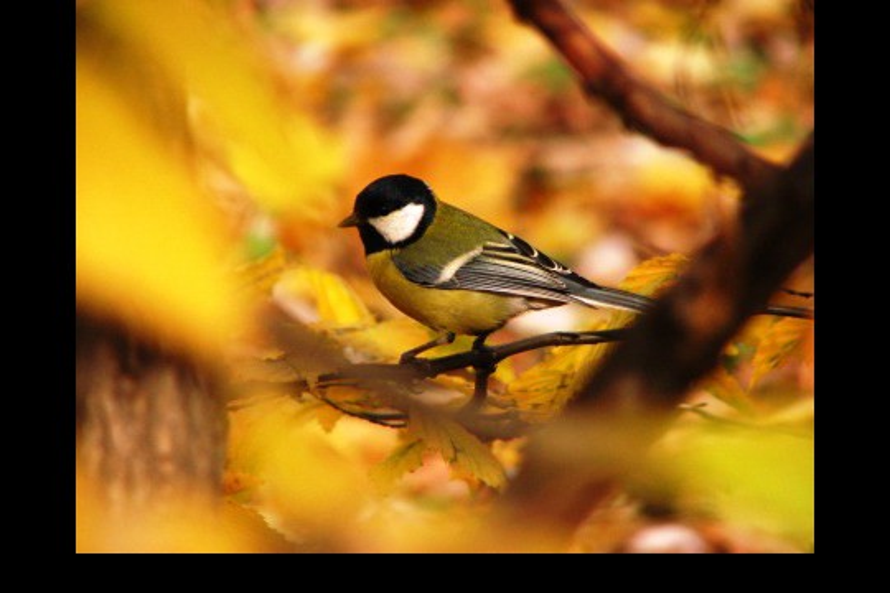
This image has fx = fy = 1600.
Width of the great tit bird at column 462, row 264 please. 5.8 centimetres
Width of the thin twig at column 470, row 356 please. 0.5 centimetres
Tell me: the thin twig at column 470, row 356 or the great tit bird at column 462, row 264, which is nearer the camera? The thin twig
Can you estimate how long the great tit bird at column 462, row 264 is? 16.1 centimetres
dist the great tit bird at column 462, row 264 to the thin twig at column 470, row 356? 11.8 centimetres
